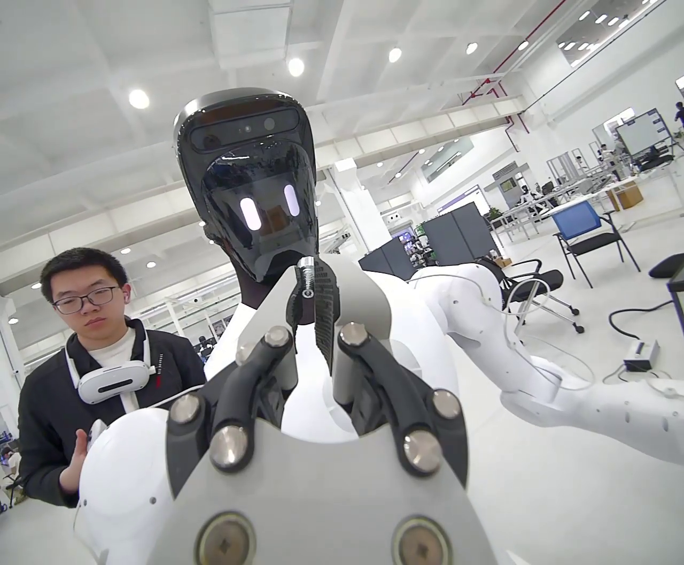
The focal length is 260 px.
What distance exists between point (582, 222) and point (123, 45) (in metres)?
5.482

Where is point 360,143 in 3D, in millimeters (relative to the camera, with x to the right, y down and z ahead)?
(756, -2980, 5793)

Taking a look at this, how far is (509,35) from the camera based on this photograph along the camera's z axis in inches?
188.42

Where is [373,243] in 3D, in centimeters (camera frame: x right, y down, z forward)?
(95.3, -62.5, 533.7)

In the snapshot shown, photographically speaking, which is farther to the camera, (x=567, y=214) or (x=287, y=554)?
(x=567, y=214)

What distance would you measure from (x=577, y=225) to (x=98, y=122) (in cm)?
609.7

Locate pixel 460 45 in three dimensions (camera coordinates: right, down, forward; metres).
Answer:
(2.658, -4.483, 4.693)

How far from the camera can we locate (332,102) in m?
5.000

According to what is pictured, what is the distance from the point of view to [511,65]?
218.35 inches

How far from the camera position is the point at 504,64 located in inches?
216.48

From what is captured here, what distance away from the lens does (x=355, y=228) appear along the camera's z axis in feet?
17.813

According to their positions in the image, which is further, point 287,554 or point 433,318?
point 433,318

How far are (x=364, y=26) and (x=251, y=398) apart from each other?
5538 millimetres

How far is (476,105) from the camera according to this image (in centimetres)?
615.2

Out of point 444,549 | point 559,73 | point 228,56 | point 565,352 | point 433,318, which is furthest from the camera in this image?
point 559,73

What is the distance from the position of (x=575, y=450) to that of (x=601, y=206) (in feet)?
11.110

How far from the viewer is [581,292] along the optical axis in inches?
90.62

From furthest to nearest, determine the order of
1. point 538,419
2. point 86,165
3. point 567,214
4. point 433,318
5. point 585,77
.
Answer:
1. point 585,77
2. point 86,165
3. point 567,214
4. point 538,419
5. point 433,318

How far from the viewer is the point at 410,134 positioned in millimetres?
5937

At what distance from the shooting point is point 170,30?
299.9 cm

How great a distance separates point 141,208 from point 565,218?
623.3 centimetres

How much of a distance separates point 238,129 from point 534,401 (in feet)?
1.974

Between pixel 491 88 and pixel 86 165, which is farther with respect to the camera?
pixel 491 88
